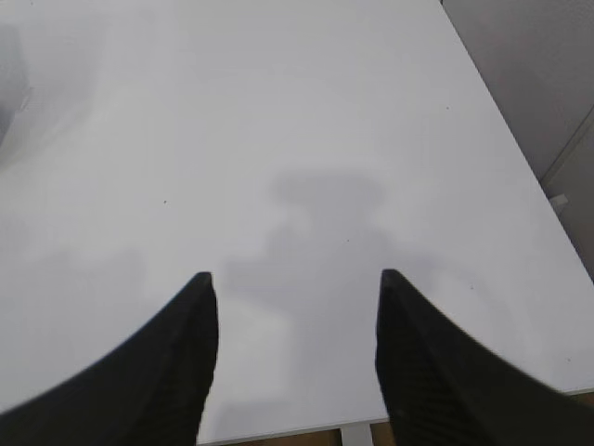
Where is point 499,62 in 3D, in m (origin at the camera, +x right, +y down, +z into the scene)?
(0.248, -0.177, 0.569)

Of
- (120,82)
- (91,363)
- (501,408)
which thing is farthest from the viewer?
(120,82)

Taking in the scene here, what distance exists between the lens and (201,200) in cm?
41.3

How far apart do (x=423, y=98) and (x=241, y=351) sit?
0.32 meters

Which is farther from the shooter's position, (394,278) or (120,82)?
(120,82)

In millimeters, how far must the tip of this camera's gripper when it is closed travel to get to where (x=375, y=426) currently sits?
240

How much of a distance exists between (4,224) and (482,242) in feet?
1.35

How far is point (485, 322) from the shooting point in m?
0.35

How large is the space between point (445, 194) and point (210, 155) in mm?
225

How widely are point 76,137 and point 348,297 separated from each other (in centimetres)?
30.6

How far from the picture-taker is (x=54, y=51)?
0.52 meters

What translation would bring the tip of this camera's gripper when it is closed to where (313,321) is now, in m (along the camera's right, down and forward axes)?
(0.012, 0.064, 0.232)

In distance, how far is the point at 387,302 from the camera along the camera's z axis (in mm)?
105

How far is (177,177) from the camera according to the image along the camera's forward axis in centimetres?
42.6

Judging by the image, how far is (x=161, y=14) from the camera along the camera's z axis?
556 millimetres

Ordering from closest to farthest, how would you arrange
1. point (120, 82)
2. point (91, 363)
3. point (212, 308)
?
point (212, 308), point (91, 363), point (120, 82)

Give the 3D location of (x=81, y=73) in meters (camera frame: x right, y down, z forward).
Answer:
(-0.236, -0.143, 0.497)

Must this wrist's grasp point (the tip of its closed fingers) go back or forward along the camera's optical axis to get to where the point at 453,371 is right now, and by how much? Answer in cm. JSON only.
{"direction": "back", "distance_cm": 4.7}

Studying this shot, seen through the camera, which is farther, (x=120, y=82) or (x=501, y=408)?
(x=120, y=82)

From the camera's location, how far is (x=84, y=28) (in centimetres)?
53.8

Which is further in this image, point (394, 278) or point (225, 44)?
point (225, 44)

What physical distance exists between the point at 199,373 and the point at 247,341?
0.25m

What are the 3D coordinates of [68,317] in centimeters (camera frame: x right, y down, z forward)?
(-17.7, 8.5, 35.2)

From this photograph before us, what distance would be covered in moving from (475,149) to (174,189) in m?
0.29

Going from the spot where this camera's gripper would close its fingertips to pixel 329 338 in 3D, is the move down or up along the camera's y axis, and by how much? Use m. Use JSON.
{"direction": "down", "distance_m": 0.075}

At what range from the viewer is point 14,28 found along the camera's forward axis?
21.07 inches

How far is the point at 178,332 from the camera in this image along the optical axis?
87 mm
